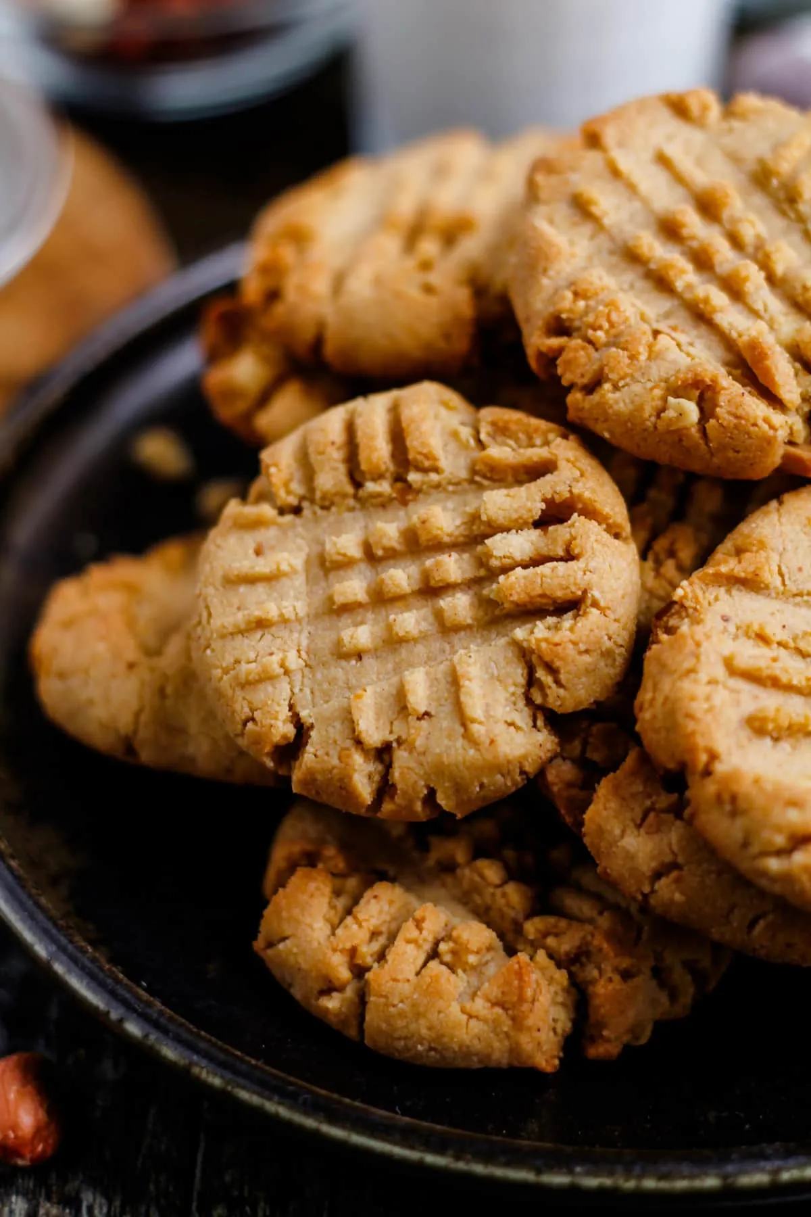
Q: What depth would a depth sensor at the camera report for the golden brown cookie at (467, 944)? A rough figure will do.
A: Looks like 11 inches.
